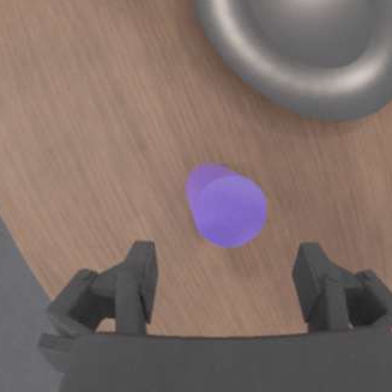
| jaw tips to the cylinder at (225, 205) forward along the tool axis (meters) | 0.039 |
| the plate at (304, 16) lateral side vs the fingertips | right |
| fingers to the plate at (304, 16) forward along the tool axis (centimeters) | 16.7 |
